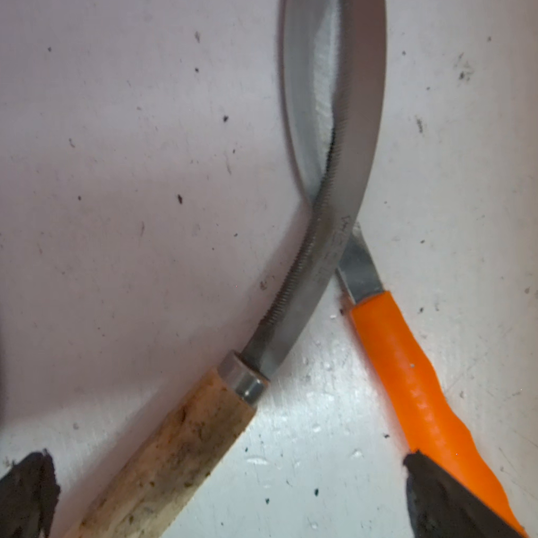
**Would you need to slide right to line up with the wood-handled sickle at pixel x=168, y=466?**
no

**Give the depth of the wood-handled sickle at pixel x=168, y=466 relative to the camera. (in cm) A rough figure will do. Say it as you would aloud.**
eleven centimetres

